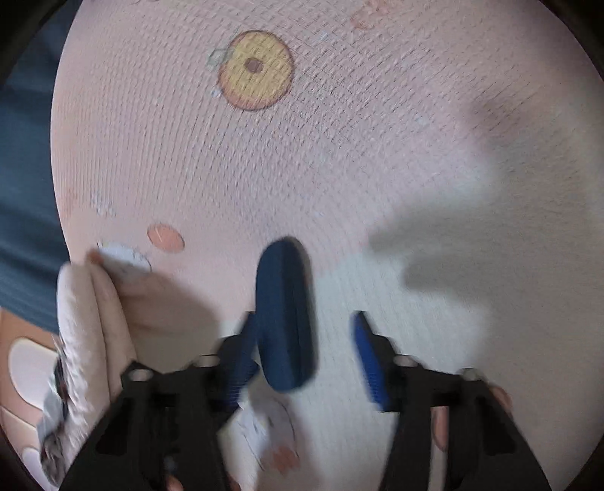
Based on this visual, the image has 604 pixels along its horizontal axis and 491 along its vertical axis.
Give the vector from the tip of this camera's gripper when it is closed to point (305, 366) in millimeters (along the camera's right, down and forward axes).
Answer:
(2, 70, 78)

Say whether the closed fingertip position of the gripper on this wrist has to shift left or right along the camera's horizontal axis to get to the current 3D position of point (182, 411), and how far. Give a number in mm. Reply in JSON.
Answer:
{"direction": "left", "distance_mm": 37}

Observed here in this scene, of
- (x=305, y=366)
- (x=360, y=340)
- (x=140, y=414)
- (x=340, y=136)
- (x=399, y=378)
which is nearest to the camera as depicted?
(x=140, y=414)

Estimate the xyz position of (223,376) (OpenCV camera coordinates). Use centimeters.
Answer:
(-2.9, 4.4, 7.4)

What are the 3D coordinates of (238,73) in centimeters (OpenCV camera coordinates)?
(-4.7, -13.4, 12.5)

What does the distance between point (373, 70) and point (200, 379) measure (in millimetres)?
197

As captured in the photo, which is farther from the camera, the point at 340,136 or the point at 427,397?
the point at 340,136

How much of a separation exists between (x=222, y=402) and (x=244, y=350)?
2.7 cm

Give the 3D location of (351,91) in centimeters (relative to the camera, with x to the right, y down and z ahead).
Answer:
(3.5, -11.7, 13.1)

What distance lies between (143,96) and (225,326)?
1.233 ft

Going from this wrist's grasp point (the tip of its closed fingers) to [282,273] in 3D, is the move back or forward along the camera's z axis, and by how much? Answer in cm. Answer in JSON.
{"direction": "forward", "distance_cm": 10.4}

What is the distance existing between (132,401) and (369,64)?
217 millimetres

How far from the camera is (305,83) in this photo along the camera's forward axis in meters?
0.131

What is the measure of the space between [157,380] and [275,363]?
16.6 cm

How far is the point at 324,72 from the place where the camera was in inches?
4.84

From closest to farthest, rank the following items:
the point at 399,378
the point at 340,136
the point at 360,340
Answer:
1. the point at 399,378
2. the point at 360,340
3. the point at 340,136

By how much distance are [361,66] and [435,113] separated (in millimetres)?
65

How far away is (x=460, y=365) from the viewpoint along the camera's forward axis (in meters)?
0.114

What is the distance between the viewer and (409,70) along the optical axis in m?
0.109

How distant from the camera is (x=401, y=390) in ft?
0.219

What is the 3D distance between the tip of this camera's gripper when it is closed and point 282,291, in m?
0.099

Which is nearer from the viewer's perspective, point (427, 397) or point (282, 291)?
point (427, 397)

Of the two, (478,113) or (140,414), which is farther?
(478,113)

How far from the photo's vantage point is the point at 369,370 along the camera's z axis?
3.39 inches

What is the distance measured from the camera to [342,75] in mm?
123

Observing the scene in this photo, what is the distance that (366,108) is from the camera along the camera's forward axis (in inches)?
5.47

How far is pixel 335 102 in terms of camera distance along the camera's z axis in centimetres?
14.0
